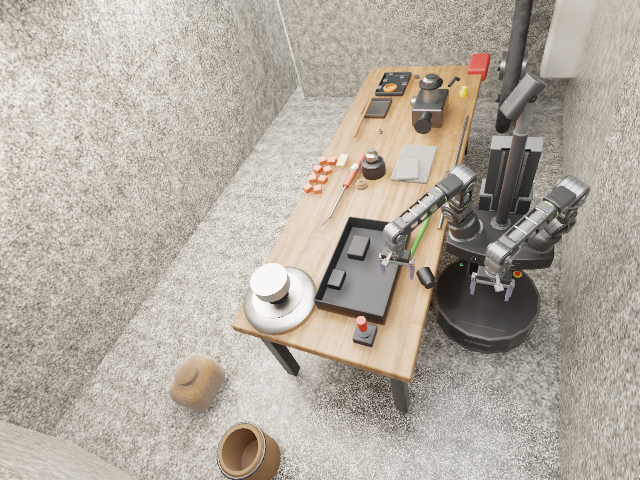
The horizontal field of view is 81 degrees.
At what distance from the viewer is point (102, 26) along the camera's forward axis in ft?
8.041

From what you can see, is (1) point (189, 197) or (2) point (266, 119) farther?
(2) point (266, 119)

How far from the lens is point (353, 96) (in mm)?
4414

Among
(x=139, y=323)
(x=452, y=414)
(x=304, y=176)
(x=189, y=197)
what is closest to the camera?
(x=452, y=414)

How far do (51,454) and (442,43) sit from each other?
4.248 m

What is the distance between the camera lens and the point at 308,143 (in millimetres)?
4037

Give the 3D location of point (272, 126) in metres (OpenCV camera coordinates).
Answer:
(-0.563, -1.344, 4.412)

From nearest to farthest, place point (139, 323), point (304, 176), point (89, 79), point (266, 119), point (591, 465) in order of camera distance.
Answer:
point (591, 465) → point (89, 79) → point (139, 323) → point (304, 176) → point (266, 119)

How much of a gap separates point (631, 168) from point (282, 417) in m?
2.193

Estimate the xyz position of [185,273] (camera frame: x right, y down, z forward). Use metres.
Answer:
(-1.163, 0.290, 3.222)

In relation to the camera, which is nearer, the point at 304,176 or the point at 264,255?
the point at 264,255

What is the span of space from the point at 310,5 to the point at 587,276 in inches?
137.59

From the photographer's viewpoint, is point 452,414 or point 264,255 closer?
point 452,414

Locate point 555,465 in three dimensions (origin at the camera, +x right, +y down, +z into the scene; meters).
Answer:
(1.173, 1.124, 1.856)

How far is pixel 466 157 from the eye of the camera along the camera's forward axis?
337.2cm

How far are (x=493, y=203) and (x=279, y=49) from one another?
3.527 metres

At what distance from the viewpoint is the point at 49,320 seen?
243.0 cm

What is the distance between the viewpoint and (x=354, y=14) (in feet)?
12.105

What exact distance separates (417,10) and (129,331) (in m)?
3.777

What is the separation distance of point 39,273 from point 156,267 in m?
0.923

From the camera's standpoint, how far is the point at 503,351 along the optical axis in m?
2.174

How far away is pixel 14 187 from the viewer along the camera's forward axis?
2135 mm

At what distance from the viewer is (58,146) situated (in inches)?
91.22
